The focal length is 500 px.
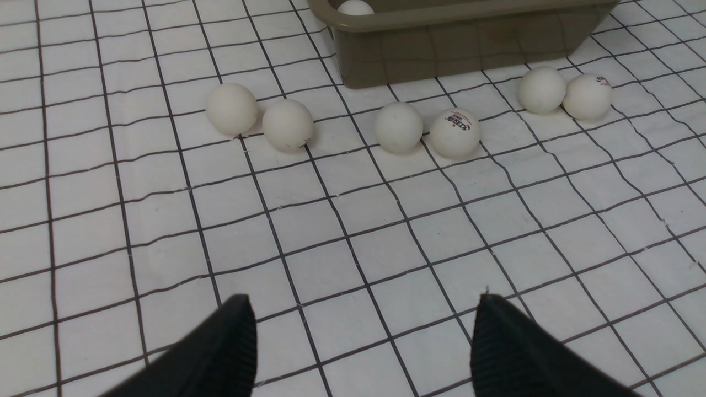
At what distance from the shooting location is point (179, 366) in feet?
0.27

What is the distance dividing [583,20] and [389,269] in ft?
0.99

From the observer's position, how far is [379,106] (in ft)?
1.47

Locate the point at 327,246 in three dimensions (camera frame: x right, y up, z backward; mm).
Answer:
(-20, -30, -358)

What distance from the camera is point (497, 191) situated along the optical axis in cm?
40.4

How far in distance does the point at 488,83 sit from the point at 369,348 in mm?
292

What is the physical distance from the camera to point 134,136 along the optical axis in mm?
403

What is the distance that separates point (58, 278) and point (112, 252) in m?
0.04

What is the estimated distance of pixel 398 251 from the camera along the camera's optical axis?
1.187ft

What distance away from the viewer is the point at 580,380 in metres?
0.08

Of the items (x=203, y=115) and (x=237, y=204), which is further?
(x=203, y=115)

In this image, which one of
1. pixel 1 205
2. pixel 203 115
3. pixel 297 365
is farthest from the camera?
pixel 203 115

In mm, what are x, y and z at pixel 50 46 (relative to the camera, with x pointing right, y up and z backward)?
(-279, 146, -457)

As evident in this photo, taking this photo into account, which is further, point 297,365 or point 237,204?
point 237,204

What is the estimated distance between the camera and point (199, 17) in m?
0.50

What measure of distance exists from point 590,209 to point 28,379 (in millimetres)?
406

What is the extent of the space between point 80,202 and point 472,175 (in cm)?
30.1

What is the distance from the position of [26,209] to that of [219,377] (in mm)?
338

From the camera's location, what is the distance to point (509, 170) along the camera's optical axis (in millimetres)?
419

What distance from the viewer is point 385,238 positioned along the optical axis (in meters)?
0.37

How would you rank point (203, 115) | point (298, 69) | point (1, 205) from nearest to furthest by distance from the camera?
point (1, 205)
point (203, 115)
point (298, 69)

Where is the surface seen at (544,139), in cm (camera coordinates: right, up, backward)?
(16.8, 5.8, -44.4)

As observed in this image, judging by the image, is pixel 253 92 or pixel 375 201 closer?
pixel 375 201
